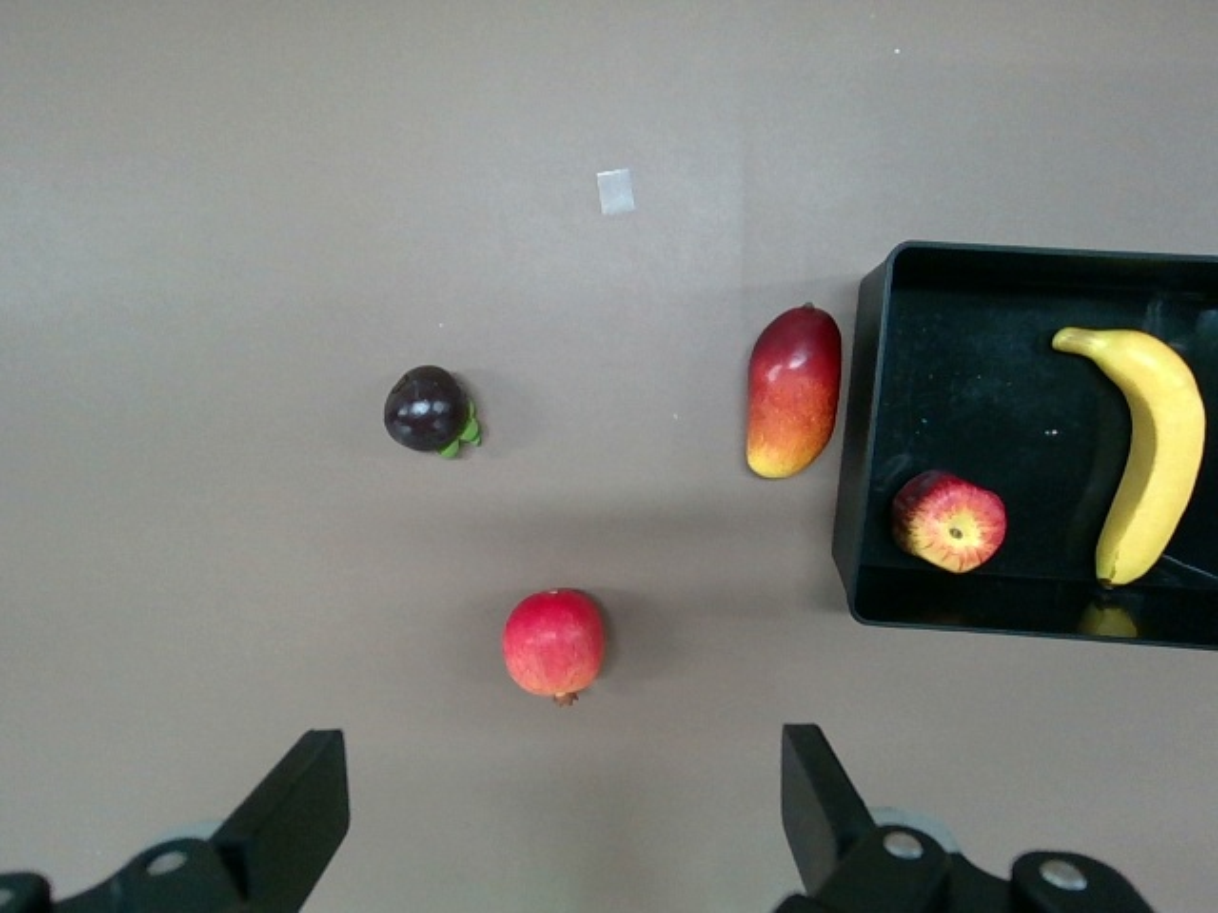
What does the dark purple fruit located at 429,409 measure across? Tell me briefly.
Just about 2.4 inches.
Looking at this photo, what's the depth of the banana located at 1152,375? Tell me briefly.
Looks like 19.7 inches.
